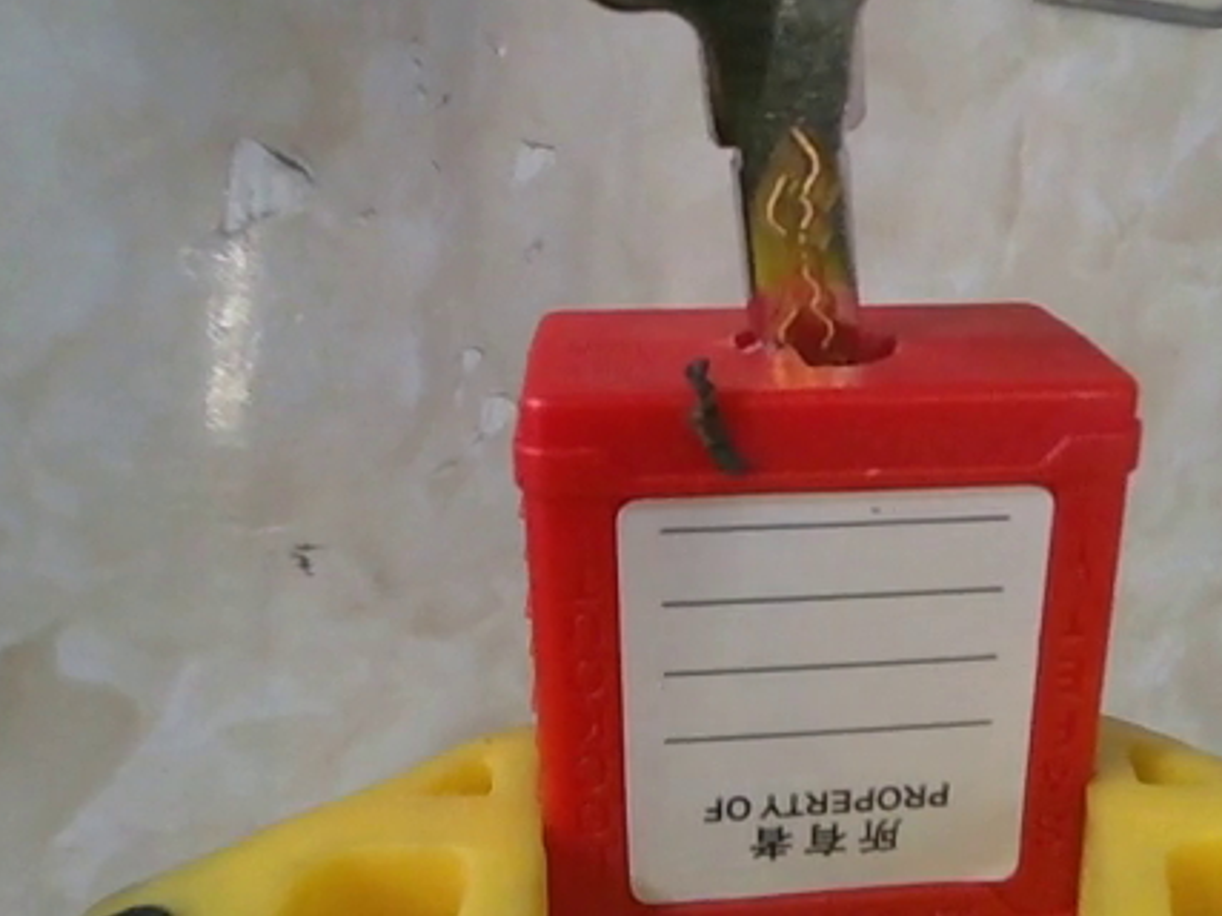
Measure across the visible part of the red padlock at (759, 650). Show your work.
Actual size ≈ 3.6 cm
Edges: (536, 654), (1103, 644)
Apparent size = sqrt((1103 - 536)^2 + (654 - 644)^2) = 567 px
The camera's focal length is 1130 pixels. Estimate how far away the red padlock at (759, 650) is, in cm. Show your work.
Depth = focal length * actual size / apparent size = 1130 * 3.6 / 567 = 7.2 cm
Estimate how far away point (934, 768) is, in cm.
7.3
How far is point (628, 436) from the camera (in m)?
0.064
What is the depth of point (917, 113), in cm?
21.5
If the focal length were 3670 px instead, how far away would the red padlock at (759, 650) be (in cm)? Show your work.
Depth = focal length * actual size / apparent size = 3670 * 3.6 / 567 = 23.3 cm
